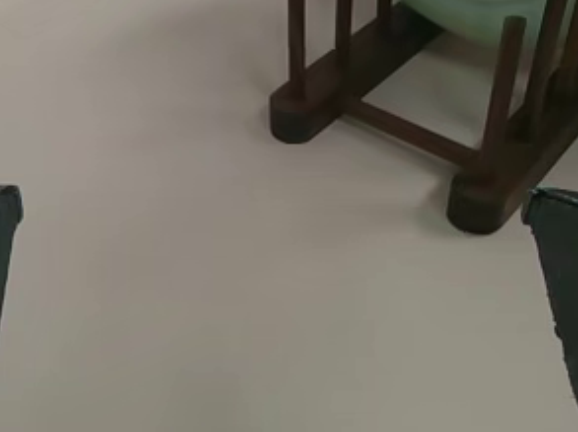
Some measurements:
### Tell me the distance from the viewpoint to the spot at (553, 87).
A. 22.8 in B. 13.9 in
B

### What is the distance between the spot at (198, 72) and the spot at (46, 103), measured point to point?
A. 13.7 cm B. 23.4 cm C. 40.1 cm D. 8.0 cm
D

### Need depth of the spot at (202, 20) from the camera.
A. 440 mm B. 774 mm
A

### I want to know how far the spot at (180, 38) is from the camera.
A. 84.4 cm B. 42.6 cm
B

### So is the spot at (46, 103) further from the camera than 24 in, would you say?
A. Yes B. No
B

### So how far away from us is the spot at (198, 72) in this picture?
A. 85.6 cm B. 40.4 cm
B

